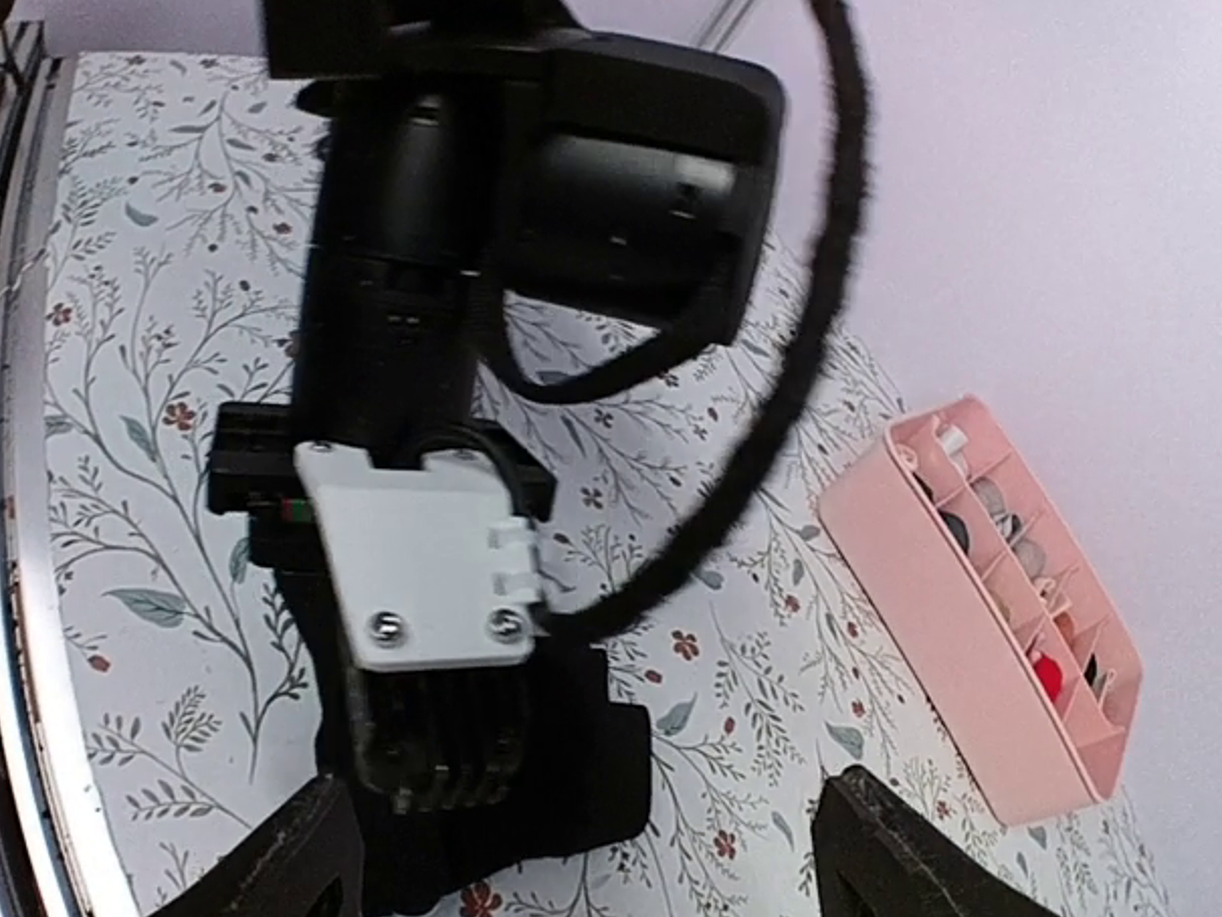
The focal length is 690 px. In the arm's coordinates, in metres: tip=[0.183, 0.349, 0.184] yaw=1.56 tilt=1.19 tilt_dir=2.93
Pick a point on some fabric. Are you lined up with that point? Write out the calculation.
Fabric: at (770, 675)
Going straight down, the gripper lands at: (393, 879)
Gap right in the picture ~ 0.200 m
Gap up in the picture ~ 0.119 m
Picture right, in the arm's axes = (cos(yaw), sin(yaw)) = (cos(1.56), sin(1.56)) = (0.011, 1.000)
Picture up, in the arm's axes = (-sin(yaw), cos(yaw)) = (-1.000, 0.011)
Move = gap right * picture right + gap up * picture up = 0.200 * (0.011, 1.000) + 0.119 * (-1.000, 0.011) = (-0.117, 0.201) m
Goal = tip + move = (0.183, 0.349) + (-0.117, 0.201) = (0.066, 0.550) m
Distance to move = sqrt((-0.117)**2 + 0.201**2) = 0.233 m
Lined up (within 0.02 m)? 0.233 >= 0.02, so no
